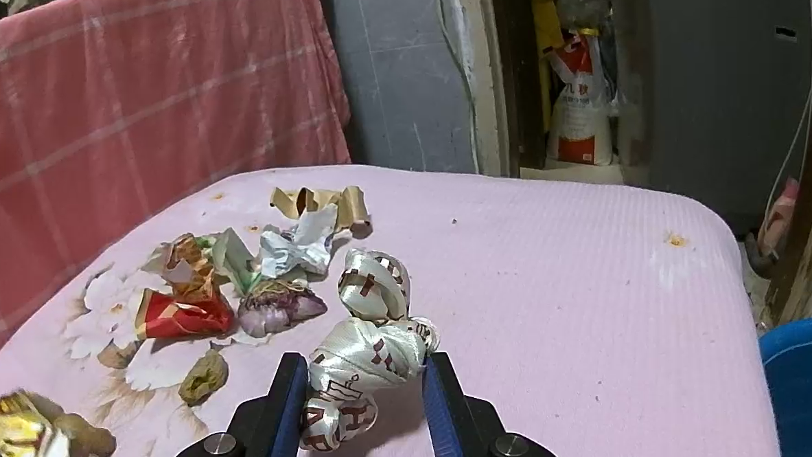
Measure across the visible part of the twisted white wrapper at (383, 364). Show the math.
Actual size ≈ 2.8 cm
Edge pixels: (322, 343), (416, 376)
Size in pixels = √((416 − 322)² + (376 − 343)²) = 100 px
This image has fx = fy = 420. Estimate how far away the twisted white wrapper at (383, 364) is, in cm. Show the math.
Depth = focal length × actual size / size in pixels = 420 × 2.8 / 100 = 11.8 cm
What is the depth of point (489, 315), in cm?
17.4
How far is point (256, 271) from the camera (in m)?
0.240
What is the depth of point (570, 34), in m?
1.262
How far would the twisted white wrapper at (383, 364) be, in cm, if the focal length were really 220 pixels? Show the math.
Depth = focal length × actual size / size in pixels = 220 × 2.8 / 100 = 6.2 cm
